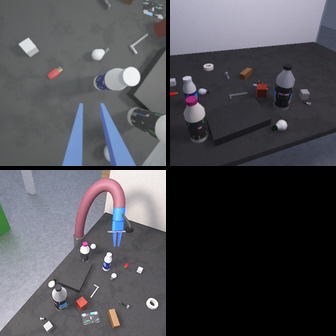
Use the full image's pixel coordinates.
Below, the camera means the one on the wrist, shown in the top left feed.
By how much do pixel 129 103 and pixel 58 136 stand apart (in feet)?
0.756

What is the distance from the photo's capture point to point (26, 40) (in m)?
0.226

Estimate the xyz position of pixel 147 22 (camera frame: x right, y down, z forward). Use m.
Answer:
(0.228, -0.215, 0.326)

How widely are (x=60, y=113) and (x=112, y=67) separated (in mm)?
209

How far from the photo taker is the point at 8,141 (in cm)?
22.9

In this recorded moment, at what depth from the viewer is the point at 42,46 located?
0.848 ft

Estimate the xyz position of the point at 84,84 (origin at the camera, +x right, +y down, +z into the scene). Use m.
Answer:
(0.004, 0.003, 0.272)

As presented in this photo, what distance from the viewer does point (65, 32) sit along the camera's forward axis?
0.273 metres

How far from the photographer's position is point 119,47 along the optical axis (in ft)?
0.985

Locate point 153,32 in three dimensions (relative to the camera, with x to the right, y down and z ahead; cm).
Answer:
(25.3, -18.1, 32.8)

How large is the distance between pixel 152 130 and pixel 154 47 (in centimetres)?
27.7

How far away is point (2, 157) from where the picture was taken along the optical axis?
8.85 inches

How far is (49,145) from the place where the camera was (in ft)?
0.802

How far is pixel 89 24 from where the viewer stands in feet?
0.942

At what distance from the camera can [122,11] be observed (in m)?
0.311

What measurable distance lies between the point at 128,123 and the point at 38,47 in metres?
0.350
